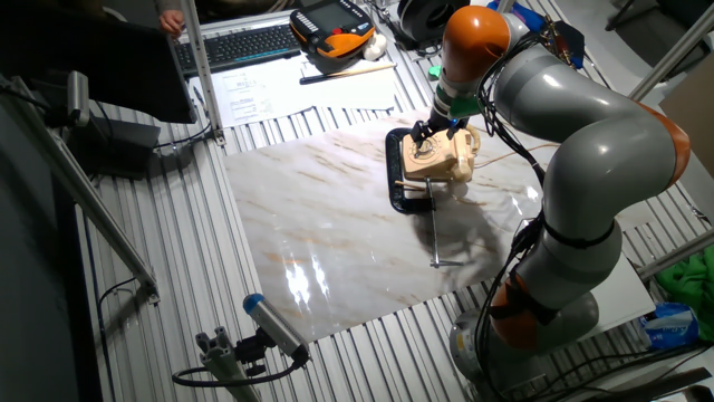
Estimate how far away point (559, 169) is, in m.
0.735
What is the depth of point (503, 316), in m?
0.963
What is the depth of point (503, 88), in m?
0.882
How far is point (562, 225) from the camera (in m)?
0.787
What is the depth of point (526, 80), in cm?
84.4
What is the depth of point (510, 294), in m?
0.953
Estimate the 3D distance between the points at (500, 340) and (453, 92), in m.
0.522
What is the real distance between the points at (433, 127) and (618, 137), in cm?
57.8
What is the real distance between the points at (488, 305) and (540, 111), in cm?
39.7
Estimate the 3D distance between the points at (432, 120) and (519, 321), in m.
0.523
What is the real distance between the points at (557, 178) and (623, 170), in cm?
8.6
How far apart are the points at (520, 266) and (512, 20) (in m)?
0.483
